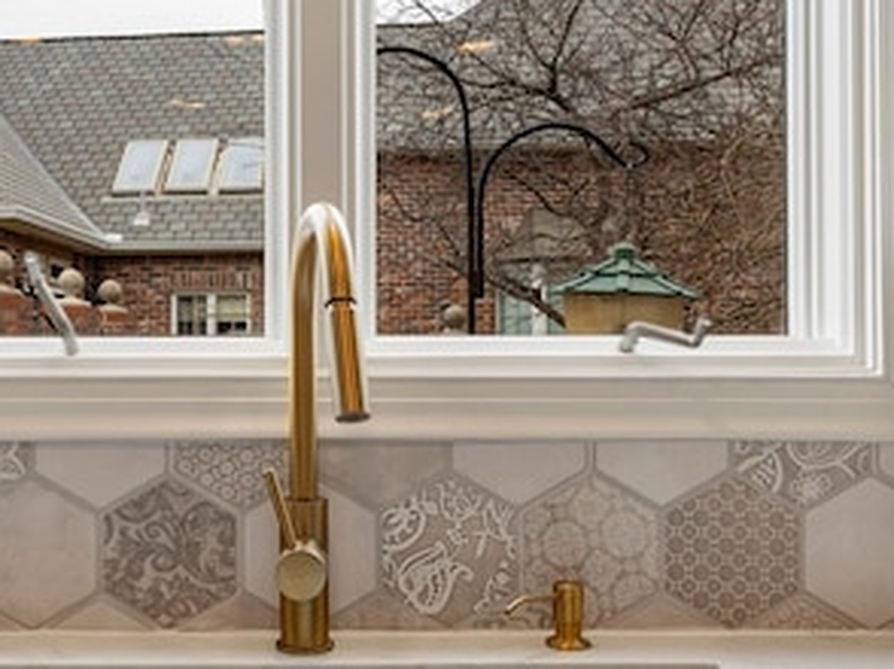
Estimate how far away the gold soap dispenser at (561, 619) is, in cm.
126.9
